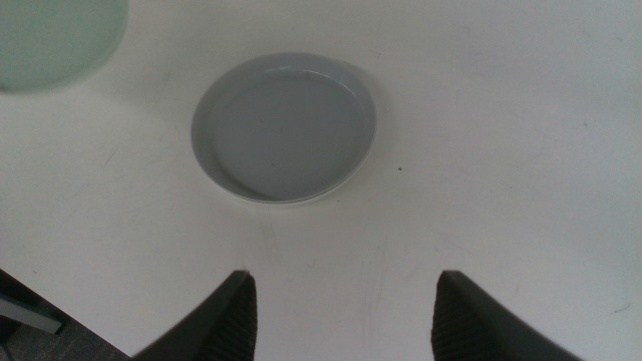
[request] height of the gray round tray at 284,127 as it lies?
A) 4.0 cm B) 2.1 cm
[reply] B
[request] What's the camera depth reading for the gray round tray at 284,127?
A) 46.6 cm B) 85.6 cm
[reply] A
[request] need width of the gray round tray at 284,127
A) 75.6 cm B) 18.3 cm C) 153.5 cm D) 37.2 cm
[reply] B
